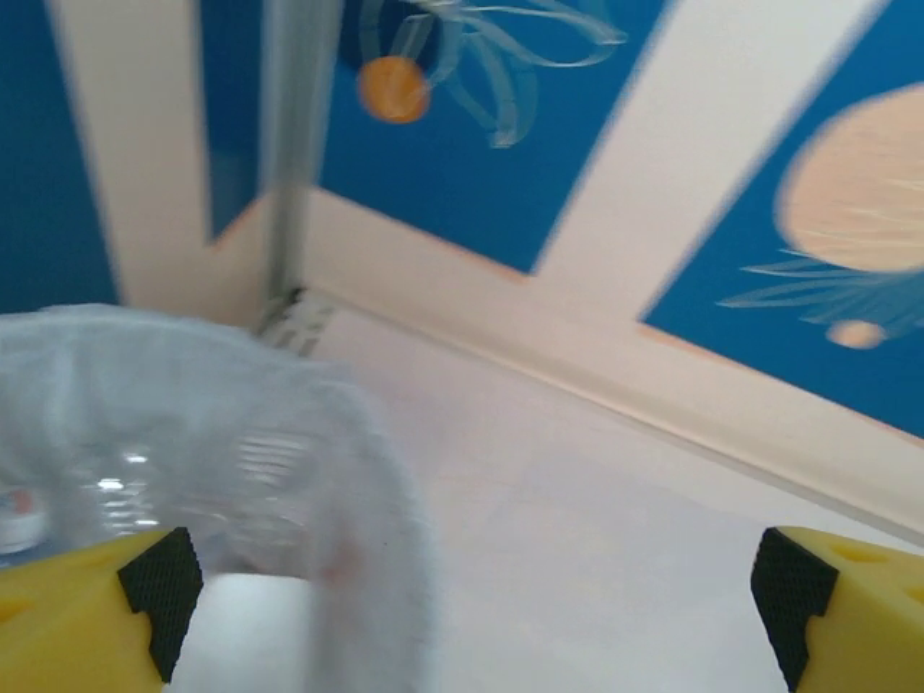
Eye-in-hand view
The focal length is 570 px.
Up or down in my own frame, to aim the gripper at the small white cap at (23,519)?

Move the gripper down.

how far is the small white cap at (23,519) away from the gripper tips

About 11.4 inches straight-line.

